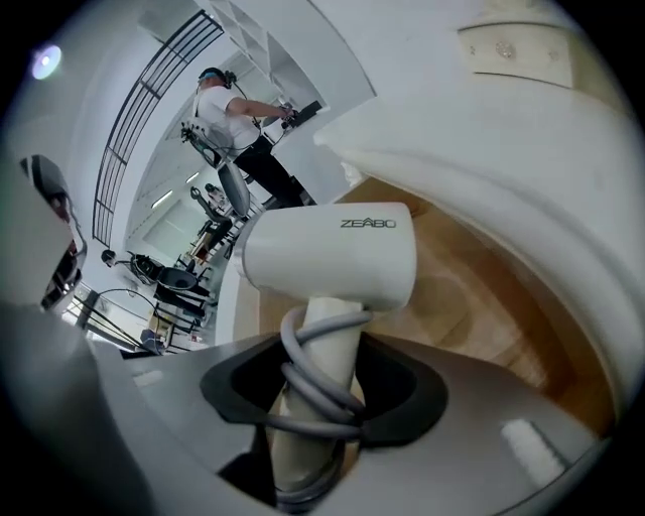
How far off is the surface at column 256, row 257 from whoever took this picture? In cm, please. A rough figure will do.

9 centimetres

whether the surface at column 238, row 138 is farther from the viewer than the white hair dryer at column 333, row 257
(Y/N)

Y

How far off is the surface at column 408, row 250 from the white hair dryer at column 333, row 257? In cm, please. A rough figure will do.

4 centimetres

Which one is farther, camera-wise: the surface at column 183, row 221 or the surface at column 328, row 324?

The surface at column 183, row 221

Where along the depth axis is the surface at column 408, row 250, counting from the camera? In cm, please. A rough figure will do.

7 centimetres

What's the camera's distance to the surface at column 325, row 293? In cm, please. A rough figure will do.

9 centimetres

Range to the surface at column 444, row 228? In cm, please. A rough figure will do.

15 centimetres

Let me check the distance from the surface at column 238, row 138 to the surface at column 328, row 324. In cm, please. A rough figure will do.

156 centimetres

